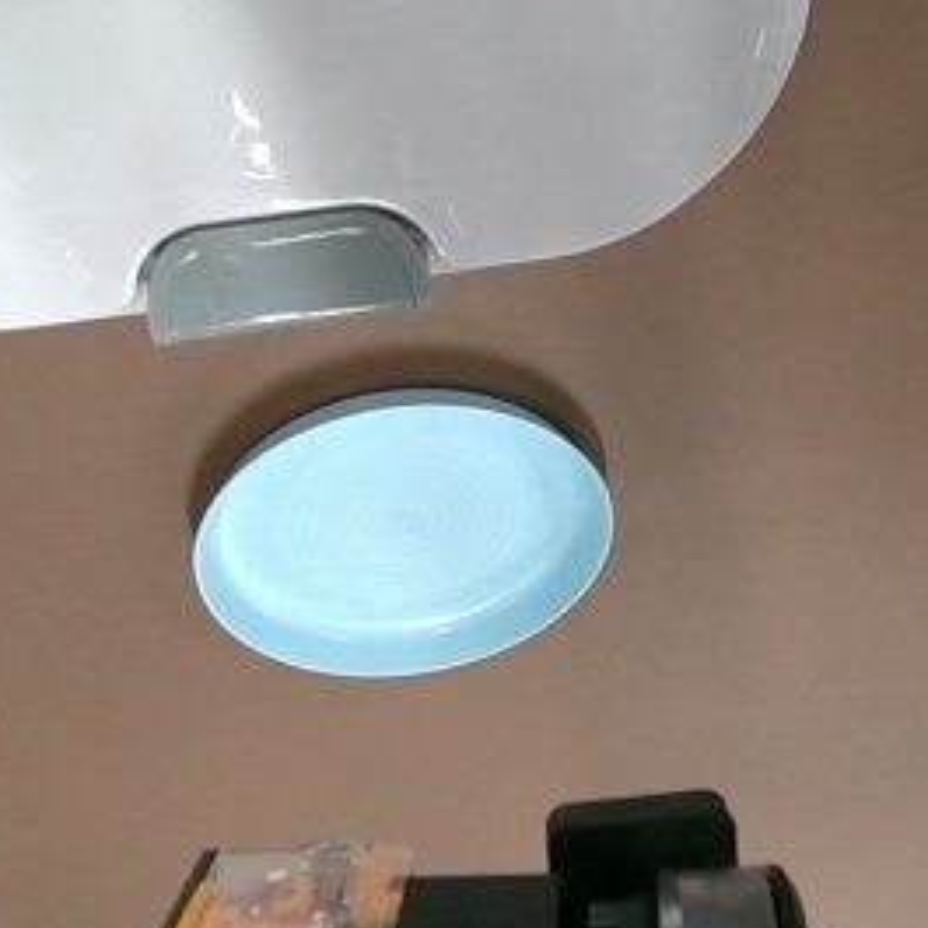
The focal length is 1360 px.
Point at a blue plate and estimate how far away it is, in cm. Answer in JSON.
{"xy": [404, 530], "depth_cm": 61.6}
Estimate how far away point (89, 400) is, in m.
0.53
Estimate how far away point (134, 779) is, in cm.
72.8
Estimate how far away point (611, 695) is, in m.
0.76
